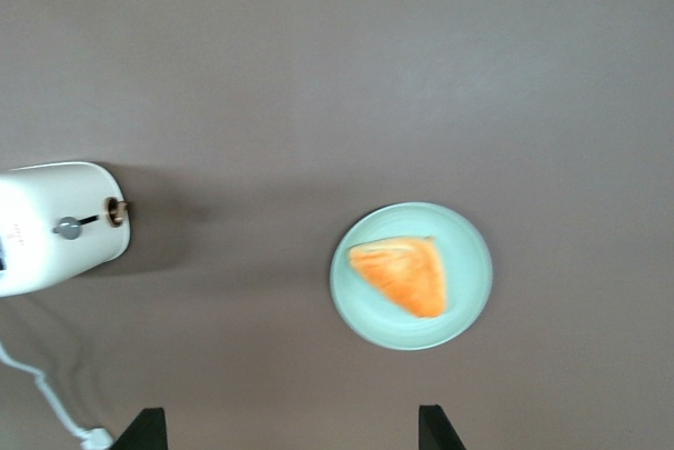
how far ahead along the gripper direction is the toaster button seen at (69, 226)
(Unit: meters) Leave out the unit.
0.295
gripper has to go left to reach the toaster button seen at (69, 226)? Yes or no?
Yes
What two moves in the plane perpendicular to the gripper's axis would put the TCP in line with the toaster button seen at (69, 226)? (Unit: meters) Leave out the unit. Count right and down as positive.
[-0.257, -0.047]
